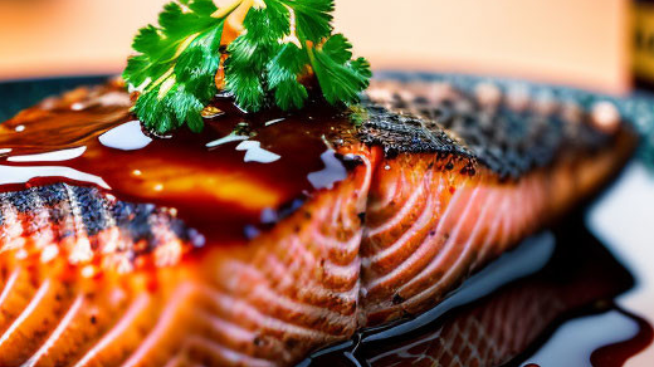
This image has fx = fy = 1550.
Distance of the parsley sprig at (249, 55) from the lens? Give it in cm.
Approx. 31.7 cm.
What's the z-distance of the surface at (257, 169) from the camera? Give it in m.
Approx. 0.299 m.
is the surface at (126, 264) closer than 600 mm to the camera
Yes.
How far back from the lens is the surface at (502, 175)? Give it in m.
Approx. 0.348 m.
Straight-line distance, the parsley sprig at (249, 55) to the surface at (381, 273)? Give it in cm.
Approx. 5.3 cm.
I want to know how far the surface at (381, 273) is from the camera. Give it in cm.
Approx. 32.4 cm.
